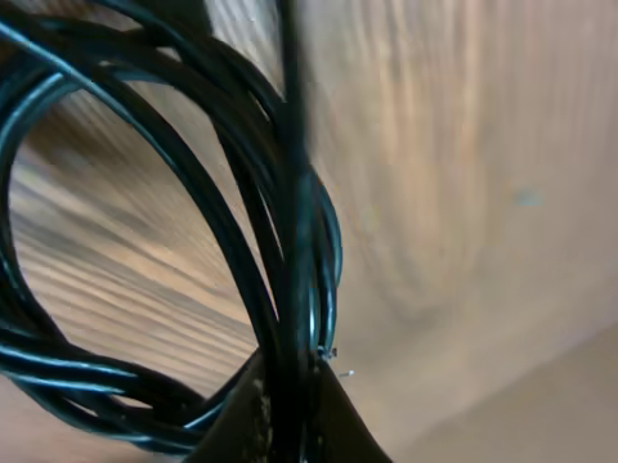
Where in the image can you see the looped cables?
[79,257]

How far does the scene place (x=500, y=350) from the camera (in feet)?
1.87

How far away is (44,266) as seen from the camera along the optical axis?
17.0 cm

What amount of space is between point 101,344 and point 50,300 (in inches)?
1.84

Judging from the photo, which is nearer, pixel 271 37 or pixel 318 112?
pixel 271 37

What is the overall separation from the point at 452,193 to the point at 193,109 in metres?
0.17

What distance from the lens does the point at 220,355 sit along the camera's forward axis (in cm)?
27.7

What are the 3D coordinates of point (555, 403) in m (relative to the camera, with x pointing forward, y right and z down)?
(0.756, 0.443, 0.309)

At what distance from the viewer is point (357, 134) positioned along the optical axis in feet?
0.63

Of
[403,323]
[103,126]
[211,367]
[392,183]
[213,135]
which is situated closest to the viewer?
[103,126]

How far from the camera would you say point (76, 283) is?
0.18 meters

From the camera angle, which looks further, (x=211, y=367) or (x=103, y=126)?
(x=211, y=367)

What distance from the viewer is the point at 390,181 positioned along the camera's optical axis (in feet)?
0.74

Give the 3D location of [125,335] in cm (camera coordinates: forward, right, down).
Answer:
(22.2, -9.9, 5.6)

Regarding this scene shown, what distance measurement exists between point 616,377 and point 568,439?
0.470ft

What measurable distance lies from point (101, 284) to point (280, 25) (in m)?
0.14

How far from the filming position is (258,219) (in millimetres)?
96

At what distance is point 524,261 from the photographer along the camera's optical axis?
38.3 centimetres
